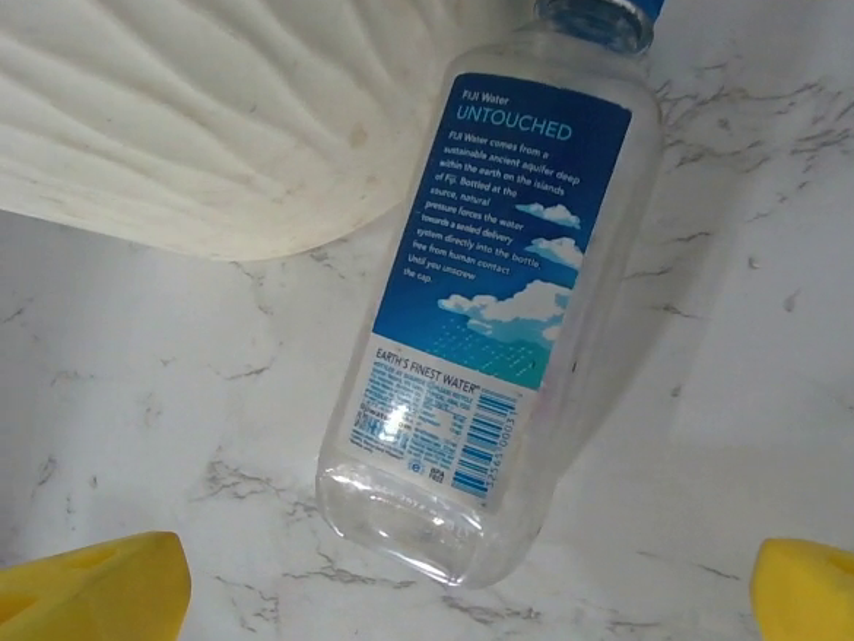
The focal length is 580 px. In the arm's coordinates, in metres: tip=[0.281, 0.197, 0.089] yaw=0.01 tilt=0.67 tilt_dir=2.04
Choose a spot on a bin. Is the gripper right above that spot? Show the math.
Bin: at (219, 120)
Going straight down, the gripper lands at: (560, 511)
Offset right in the picture ≈ -0.053 m
Offset up in the picture ≈ 0.086 m
Picture right, in the arm's axes = (cos(yaw), sin(yaw)) = (cos(0.01), sin(0.01)) = (1.000, 0.010)
Picture up, in the arm's axes = (-sin(yaw), cos(yaw)) = (-0.010, 1.000)
Move = offset right * picture right + offset up * picture up = -0.053 * (1.000, 0.010) + 0.086 * (-0.010, 1.000) = (-0.054, 0.085) m
Goal = tip + move = (0.281, 0.197) + (-0.054, 0.085) = (0.227, 0.282) m
Length of the move = sqrt((-0.054)^2 + 0.085^2) = 0.101 m
Lined up (within 0.02 m)? 0.101 >= 0.02, so no
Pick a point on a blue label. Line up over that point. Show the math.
Blue label: at (497, 253)
Going straight down, the gripper lands at: (560, 511)
Offset right in the picture ≈ -0.001 m
Offset up in the picture ≈ 0.060 m
Picture right, in the arm's axes = (cos(yaw), sin(yaw)) = (cos(0.01), sin(0.01)) = (1.000, 0.010)
Picture up, in the arm's axes = (-sin(yaw), cos(yaw)) = (-0.010, 1.000)
Move = offset right * picture right + offset up * picture up = -0.001 * (1.000, 0.010) + 0.060 * (-0.010, 1.000) = (-0.002, 0.060) m
Goal = tip + move = (0.281, 0.197) + (-0.002, 0.060) = (0.279, 0.257) m
Length of the move = sqrt((-0.002)^2 + 0.060^2) = 0.060 m
Already lined up (within 0.02 m)? 0.060 >= 0.02, so no
